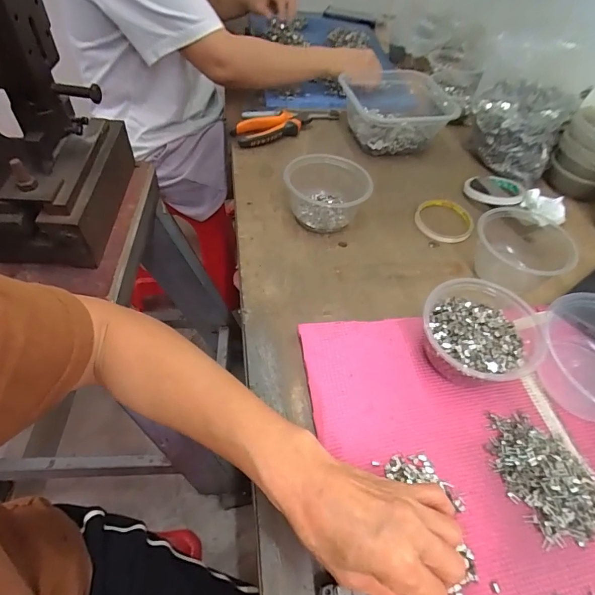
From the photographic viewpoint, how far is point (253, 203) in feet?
1.839

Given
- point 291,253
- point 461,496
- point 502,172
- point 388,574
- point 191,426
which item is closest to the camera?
point 388,574

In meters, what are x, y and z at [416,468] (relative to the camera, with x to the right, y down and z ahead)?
(0.103, 0.148, 0.338)

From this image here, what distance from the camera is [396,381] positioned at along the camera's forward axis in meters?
0.395

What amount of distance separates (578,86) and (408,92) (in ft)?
0.867

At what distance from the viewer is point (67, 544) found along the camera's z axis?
38.2cm

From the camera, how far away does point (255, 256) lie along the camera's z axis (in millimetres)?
494

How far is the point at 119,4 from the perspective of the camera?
0.640 meters

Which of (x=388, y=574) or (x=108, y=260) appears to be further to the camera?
(x=108, y=260)

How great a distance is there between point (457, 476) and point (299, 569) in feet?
0.502

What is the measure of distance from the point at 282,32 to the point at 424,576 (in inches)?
42.26

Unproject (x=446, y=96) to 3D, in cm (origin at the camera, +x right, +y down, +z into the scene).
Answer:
(28.3, -38.2, 74.2)

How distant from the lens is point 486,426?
371mm

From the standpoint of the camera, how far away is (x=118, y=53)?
2.384ft

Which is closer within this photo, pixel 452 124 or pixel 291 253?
pixel 291 253

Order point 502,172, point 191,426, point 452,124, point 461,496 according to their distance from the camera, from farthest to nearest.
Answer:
point 452,124 > point 502,172 > point 461,496 > point 191,426

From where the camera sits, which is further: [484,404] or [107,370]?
[484,404]

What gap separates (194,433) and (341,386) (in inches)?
5.94

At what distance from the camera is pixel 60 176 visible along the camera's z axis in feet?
1.557

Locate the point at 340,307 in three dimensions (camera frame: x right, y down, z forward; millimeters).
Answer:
(51, 12, 460)

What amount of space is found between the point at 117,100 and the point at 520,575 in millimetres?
962

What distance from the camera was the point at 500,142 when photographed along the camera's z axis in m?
0.622

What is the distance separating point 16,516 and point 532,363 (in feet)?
1.666
